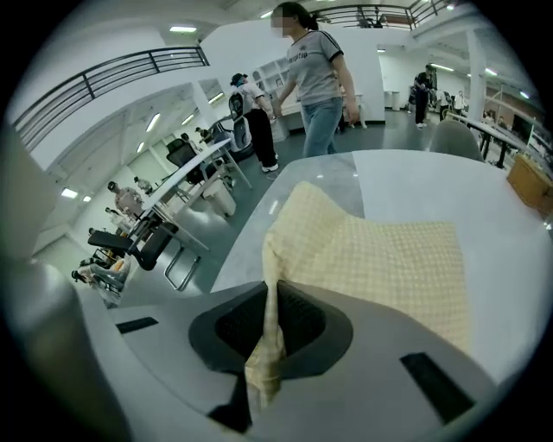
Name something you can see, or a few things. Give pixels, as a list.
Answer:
- pants (388, 260)

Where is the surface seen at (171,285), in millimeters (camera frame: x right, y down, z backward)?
(-1264, 810, -1211)

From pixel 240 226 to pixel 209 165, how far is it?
1275mm

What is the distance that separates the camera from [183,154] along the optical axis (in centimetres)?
177.8

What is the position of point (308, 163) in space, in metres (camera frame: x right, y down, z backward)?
(0.091, -0.159, -0.360)

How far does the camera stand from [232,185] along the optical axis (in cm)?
216.3

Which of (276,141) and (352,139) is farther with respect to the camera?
(276,141)

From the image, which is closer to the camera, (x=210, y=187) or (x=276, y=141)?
(x=210, y=187)

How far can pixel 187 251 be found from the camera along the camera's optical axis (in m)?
1.493

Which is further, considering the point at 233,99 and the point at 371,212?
the point at 233,99

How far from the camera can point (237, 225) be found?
1.464 meters

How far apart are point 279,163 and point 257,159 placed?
796 mm

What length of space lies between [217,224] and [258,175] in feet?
3.437

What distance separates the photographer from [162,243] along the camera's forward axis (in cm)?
93.6

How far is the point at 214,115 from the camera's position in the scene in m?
2.675

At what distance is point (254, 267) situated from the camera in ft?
0.670

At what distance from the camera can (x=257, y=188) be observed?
72.53 inches

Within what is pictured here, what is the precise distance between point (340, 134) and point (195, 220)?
3.203 metres
